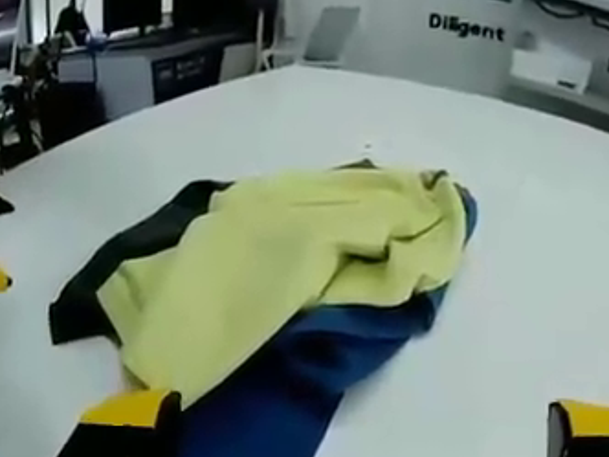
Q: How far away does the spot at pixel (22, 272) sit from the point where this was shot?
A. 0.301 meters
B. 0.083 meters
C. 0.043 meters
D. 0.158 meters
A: A
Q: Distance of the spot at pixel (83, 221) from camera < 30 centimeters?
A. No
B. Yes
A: A
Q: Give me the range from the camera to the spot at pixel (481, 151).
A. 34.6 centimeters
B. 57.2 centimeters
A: B
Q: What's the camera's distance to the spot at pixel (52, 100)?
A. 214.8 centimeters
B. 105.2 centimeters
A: A
